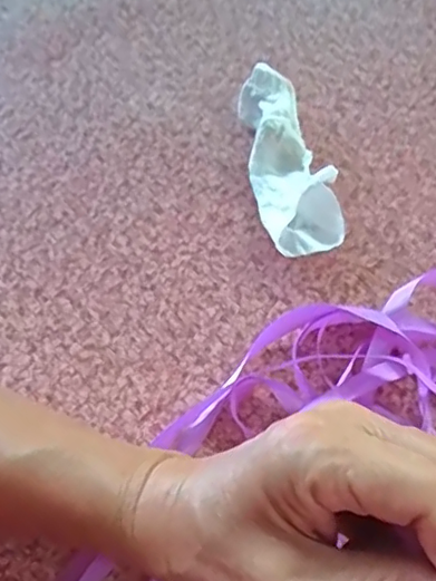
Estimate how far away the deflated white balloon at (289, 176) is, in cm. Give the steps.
Opposite edges: (262, 63), (314, 253)
True size ≈ 10.2 cm
Size in the image = sqrt((314 - 262)^2 + (253 - 63)^2) = 197 px
Focal length ≈ 630 px
Depth = focal length * true size / size in the image = 630 * 10.2 / 197 = 32.6 cm
